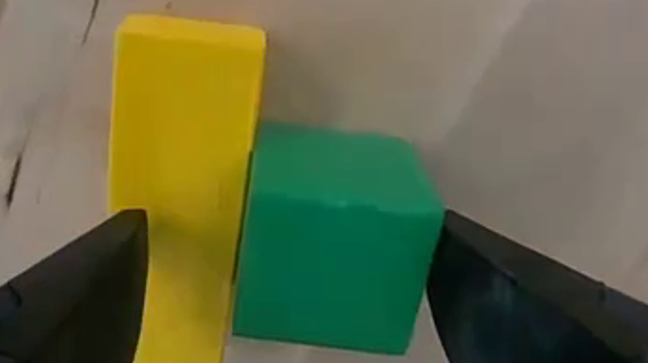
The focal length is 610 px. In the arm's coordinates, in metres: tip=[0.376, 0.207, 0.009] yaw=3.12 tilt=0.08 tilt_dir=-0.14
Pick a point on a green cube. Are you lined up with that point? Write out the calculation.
Green cube: at (336, 238)
Going straight down, the gripper lands at: (292, 240)
Gap right in the picture: about 0.007 m
Gap up in the picture: about 0.007 m
Picture right, in the arm's axes = (cos(yaw), sin(yaw)) = (cos(3.12), sin(3.12)) = (-1.000, 0.022)
Picture up, in the arm's axes = (-sin(yaw), cos(yaw)) = (-0.022, -1.000)
Move = gap right * picture right + gap up * picture up = 0.007 * (-1.000, 0.022) + 0.007 * (-0.022, -1.000) = (-0.007, -0.007) m
Goal = tip + move = (0.376, 0.207) + (-0.007, -0.007) = (0.369, 0.200) m
Distance to move = sqrt((-0.007)^2 + (-0.007)^2) = 0.010 m
Lined up (within 0.02 m)? 0.010 < 0.02, so yes
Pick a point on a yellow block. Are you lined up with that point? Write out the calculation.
Yellow block: at (178, 197)
Going straight down, the gripper lands at: (292, 240)
Gap right in the picture: about -0.020 m
Gap up in the picture: about 0.008 m
Picture right, in the arm's axes = (cos(yaw), sin(yaw)) = (cos(3.12), sin(3.12)) = (-1.000, 0.022)
Picture up, in the arm's axes = (-sin(yaw), cos(yaw)) = (-0.022, -1.000)
Move = gap right * picture right + gap up * picture up = -0.020 * (-1.000, 0.022) + 0.008 * (-0.022, -1.000) = (0.020, -0.008) m
Goal = tip + move = (0.376, 0.207) + (0.020, -0.008) = (0.396, 0.199) m
Distance to move = sqrt(0.020^2 + (-0.008)^2) = 0.022 m
Lined up (within 0.02 m)? 0.022 >= 0.02, so no
